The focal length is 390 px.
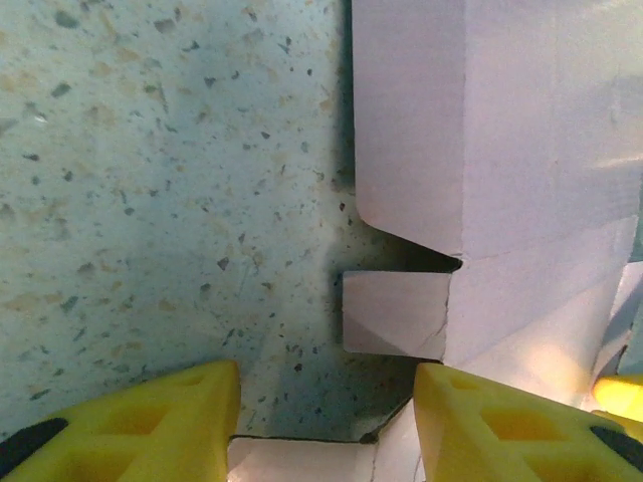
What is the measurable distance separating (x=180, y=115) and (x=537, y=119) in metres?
0.10

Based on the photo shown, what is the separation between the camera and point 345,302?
0.351ft

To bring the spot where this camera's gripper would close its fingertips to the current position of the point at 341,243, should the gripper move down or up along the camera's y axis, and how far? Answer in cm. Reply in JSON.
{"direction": "up", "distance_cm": 3.3}

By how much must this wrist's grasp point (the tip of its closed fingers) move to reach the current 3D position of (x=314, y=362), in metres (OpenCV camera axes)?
(-0.003, 0.000, 0.017)

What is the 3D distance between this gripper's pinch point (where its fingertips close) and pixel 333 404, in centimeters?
2.9

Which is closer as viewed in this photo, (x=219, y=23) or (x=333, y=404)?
(x=219, y=23)

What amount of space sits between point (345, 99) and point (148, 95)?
0.05 meters

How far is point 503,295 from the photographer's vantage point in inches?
4.74

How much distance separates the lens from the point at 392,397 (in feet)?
0.44

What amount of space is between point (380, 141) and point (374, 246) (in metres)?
0.03

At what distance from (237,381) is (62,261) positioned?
0.04m

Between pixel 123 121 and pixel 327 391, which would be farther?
pixel 327 391

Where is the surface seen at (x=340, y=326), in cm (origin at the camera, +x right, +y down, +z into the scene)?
(0.5, 2.5, 11.4)

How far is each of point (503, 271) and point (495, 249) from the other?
0.01 metres

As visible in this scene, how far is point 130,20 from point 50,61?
1.6 cm

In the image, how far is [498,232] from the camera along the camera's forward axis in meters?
0.11

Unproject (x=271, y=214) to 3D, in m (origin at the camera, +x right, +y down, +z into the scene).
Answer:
(-0.012, -0.006, 0.094)

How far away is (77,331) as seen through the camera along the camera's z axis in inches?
2.85

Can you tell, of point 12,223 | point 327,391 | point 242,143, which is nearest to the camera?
point 12,223

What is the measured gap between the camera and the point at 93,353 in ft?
0.24

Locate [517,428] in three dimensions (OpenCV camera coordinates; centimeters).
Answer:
(3.6, 3.4, 7.0)

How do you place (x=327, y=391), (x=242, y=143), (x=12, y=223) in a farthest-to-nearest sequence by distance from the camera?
(x=327, y=391), (x=242, y=143), (x=12, y=223)

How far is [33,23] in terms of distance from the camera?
0.203 feet

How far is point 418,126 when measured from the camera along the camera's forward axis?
93 millimetres

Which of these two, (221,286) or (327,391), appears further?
(327,391)

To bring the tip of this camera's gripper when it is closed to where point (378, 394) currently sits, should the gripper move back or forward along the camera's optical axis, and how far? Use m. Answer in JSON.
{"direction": "forward", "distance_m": 0.037}

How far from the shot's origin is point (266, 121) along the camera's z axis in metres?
0.09
